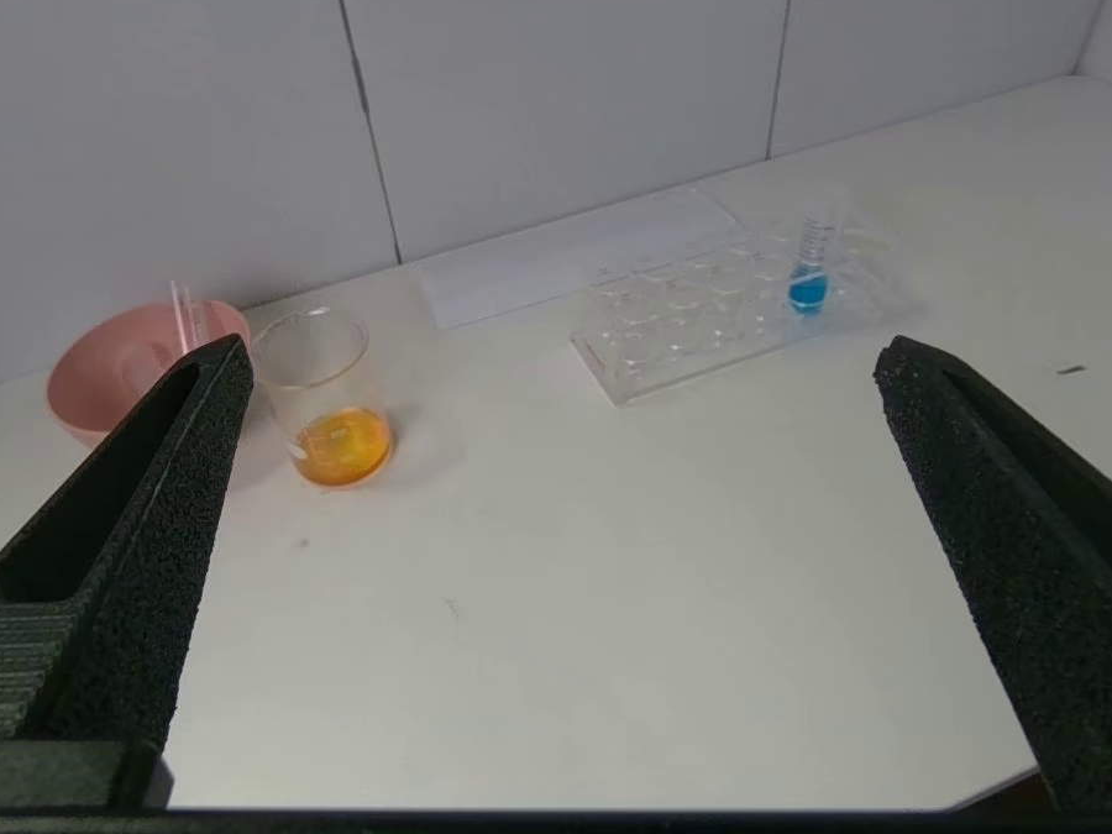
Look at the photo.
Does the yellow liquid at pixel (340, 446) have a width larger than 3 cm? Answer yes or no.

Yes

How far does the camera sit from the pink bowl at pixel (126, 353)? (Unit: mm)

The camera is 629 mm from the pink bowl at pixel (126, 353).

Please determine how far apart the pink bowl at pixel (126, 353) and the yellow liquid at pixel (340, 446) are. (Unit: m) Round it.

Just about 0.21 m.

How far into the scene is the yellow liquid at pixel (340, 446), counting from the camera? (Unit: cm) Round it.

It's roughly 56 cm from the lens.

